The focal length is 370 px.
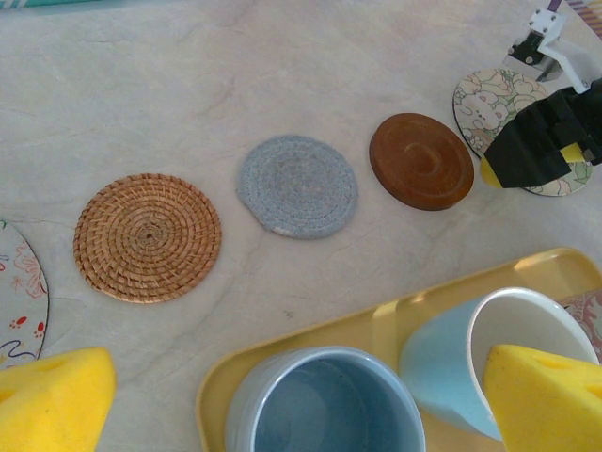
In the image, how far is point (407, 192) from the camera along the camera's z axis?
0.345 metres

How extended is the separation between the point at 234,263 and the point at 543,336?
21.5cm

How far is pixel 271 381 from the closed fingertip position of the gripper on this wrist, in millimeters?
100

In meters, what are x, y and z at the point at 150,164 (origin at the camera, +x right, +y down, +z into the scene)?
(-0.123, -0.053, 0.312)

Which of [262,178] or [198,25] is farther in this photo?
[198,25]

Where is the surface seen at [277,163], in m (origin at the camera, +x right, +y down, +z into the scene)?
(-0.016, -0.057, 0.332)

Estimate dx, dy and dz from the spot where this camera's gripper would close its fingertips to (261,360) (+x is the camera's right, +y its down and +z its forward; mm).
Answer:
(-25, 59, 170)

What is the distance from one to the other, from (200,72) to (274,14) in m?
0.128

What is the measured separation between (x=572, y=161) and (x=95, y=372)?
356 mm

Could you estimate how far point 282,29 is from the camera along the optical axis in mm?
414

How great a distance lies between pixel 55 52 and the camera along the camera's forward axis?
33.8 cm

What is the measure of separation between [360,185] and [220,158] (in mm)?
131

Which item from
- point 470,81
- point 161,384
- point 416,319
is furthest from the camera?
point 470,81

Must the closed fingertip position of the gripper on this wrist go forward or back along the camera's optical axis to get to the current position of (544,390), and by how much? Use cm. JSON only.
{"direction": "back", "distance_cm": 2.1}

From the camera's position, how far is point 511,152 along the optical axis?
1.024 ft

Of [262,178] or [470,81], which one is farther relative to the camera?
[470,81]

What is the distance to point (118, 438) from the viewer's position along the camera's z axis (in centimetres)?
23.1

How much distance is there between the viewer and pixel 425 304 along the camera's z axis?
12.16 inches

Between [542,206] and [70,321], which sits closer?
[70,321]

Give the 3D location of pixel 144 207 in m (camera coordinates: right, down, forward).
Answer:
(-0.119, -0.015, 0.291)

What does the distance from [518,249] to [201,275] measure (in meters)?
0.300

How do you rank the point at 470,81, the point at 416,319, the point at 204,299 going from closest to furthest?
the point at 204,299 < the point at 416,319 < the point at 470,81

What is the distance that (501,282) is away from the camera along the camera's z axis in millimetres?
333

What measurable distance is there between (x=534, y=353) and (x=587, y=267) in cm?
35.3

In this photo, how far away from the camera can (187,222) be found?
29.3 centimetres

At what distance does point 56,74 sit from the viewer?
32.9 centimetres

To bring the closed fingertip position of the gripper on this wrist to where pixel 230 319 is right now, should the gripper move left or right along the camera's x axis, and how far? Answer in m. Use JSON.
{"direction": "left", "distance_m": 0.049}
